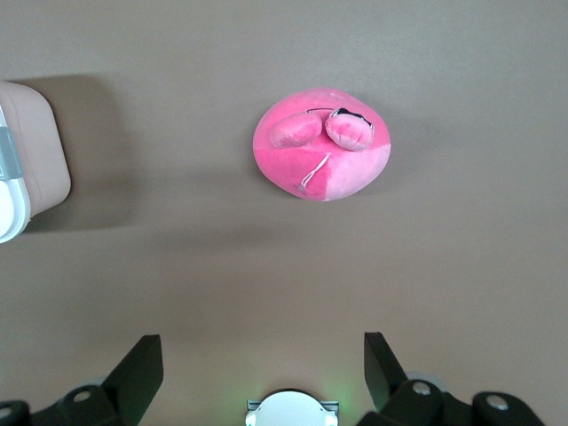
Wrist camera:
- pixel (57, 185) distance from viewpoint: 0.529 m
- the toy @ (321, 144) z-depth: 0.399 m
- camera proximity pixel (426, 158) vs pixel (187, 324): pixel (426, 158)
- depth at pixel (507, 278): 0.588 m
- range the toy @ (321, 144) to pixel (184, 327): 0.462 m
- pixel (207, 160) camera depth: 0.563 m
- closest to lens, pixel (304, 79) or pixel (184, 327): pixel (304, 79)
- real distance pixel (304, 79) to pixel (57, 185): 0.416 m
